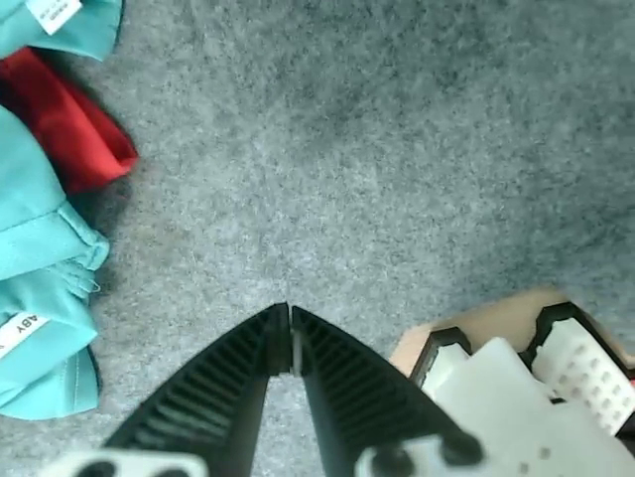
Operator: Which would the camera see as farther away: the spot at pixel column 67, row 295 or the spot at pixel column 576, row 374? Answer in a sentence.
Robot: The spot at pixel column 576, row 374 is farther.
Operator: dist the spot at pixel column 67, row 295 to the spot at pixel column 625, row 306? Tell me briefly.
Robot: Roughly 0.247 metres.
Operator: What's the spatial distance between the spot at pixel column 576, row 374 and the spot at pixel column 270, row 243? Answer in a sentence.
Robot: My estimate is 0.158 metres.
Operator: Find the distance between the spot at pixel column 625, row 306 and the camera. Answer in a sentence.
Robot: The depth is 0.214 metres.
